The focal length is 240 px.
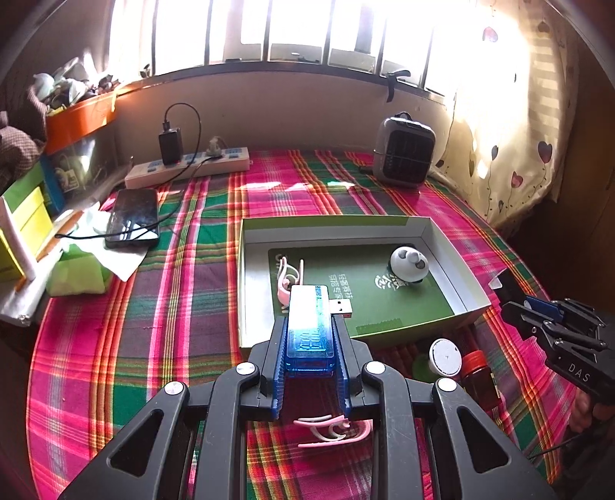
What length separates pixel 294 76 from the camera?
16.69 inches

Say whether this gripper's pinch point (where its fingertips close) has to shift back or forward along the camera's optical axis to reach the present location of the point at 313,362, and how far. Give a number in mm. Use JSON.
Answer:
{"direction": "back", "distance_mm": 39}

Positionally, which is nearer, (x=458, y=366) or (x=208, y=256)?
(x=458, y=366)

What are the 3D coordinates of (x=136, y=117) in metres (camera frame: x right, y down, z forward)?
(-0.423, -0.357, 0.390)

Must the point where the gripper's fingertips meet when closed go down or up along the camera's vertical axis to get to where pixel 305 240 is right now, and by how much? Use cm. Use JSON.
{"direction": "up", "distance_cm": 5.9}

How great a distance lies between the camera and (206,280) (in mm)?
224

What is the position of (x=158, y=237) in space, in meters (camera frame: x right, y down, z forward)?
(-0.183, -0.029, 0.250)

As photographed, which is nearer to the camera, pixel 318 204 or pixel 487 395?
pixel 487 395

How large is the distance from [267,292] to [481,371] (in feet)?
0.687

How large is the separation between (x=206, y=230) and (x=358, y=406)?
0.271 m

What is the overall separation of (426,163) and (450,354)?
1.227ft

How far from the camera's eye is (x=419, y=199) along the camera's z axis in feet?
1.329

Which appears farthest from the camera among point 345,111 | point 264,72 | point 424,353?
point 345,111

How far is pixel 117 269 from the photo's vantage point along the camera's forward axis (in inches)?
7.26

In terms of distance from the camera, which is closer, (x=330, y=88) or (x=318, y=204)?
(x=318, y=204)

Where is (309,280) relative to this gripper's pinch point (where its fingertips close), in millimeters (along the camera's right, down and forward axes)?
(3, -15, 104)

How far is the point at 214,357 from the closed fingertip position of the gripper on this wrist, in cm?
9.4

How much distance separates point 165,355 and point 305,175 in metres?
0.368

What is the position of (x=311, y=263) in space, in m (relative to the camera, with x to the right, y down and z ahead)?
(0.005, 0.002, 0.251)

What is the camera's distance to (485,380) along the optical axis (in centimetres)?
13.8

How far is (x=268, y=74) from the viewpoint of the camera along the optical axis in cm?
41.2

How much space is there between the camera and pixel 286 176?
409 mm

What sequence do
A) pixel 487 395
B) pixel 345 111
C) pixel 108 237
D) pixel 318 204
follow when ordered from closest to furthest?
pixel 487 395
pixel 108 237
pixel 318 204
pixel 345 111

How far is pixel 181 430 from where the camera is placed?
0.050 m

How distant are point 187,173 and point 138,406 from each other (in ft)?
1.266

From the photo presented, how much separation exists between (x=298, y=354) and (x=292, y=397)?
88mm

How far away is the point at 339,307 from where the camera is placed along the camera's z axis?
0.135m
